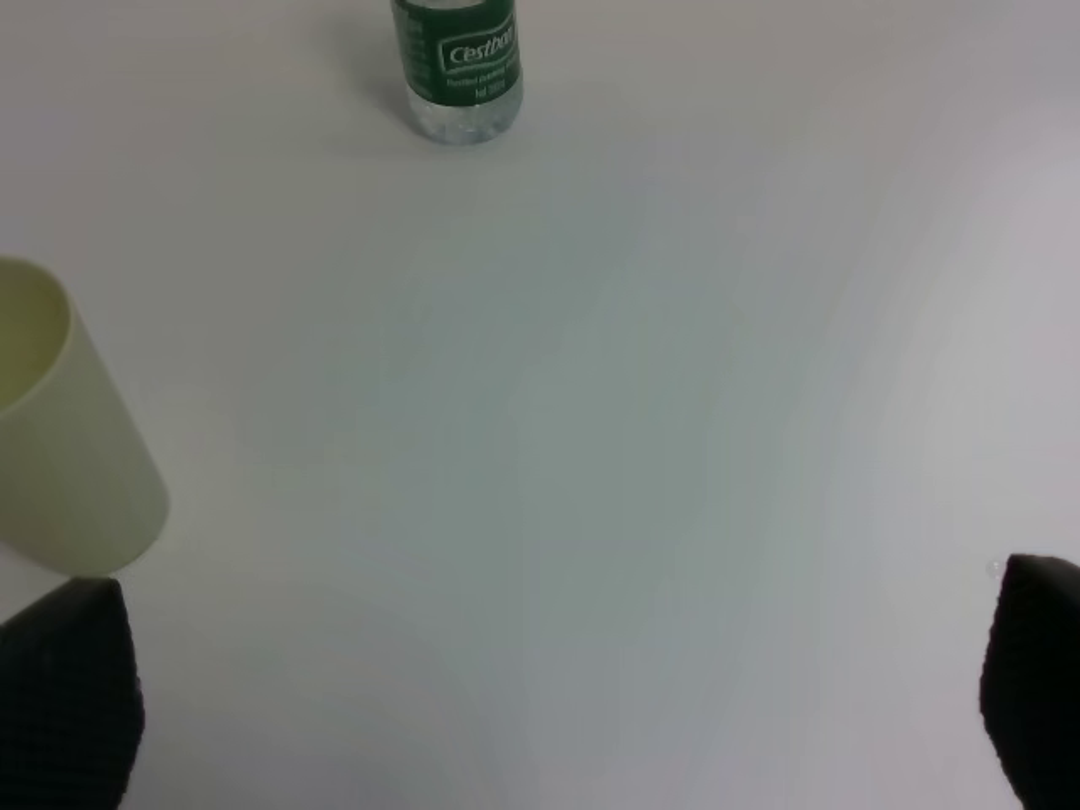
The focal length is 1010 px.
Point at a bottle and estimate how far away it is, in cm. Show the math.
Position in the image: (459, 43)
Edges: (406, 74), (519, 64)
Apparent span = √((519 - 406)² + (74 - 64)²) = 113 px
Real span ≈ 5.5 cm
Depth = focal length × real span / apparent span = 1010 × 5.5 / 113 = 49.2 cm
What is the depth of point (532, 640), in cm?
35.3
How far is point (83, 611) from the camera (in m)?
0.106
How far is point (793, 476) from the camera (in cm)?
39.1
